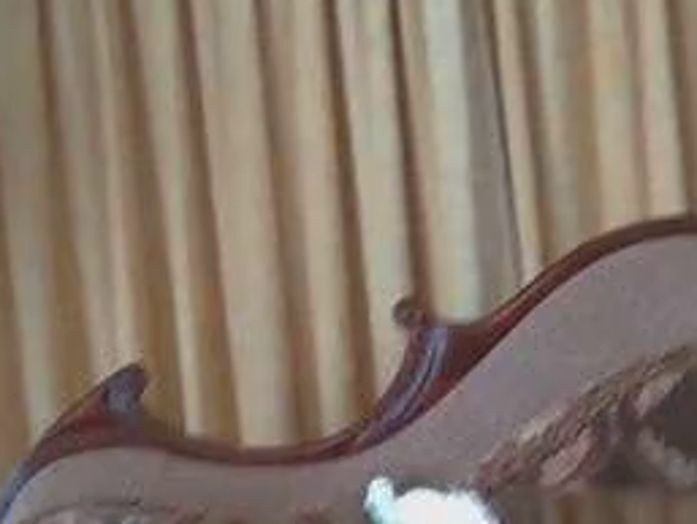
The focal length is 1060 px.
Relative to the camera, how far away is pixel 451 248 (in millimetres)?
2487

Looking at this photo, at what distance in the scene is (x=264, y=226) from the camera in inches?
101.15

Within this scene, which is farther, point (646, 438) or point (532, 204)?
point (532, 204)

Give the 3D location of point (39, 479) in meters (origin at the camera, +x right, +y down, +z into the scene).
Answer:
(-0.597, 0.420, 2.016)

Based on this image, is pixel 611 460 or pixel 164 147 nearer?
pixel 611 460

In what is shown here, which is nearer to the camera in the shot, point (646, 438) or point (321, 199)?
point (646, 438)

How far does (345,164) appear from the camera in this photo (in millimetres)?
2556

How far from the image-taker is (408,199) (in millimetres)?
2515

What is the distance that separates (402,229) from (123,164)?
698 mm

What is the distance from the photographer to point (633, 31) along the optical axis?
253.7 cm

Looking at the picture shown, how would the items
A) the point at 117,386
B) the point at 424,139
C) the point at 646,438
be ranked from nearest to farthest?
the point at 646,438, the point at 117,386, the point at 424,139

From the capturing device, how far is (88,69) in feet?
8.61

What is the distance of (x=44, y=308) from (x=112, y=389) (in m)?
0.64

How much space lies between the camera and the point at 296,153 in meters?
2.57

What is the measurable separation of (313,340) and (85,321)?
569 millimetres

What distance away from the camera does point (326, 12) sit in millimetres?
2576

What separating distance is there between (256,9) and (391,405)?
109.1cm

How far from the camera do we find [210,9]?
2.60m

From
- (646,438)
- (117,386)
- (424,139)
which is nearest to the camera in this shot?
(646,438)

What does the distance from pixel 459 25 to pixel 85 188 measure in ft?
3.19

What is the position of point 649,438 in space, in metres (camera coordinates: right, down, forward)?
(0.484, 0.283, 1.678)

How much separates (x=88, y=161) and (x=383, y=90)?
2.417ft

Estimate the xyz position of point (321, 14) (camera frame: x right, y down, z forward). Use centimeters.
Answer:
(-6.3, -57.7, 257.7)
